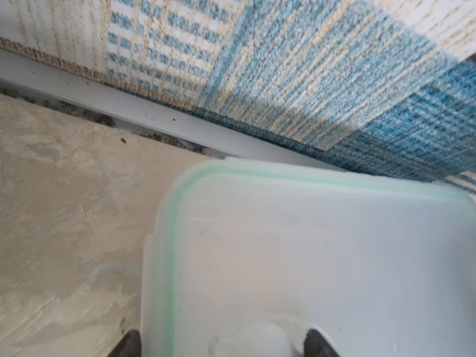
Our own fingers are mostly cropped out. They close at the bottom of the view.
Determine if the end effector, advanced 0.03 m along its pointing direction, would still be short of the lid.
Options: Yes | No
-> Yes
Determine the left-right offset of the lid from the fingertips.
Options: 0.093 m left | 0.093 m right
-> 0.093 m right
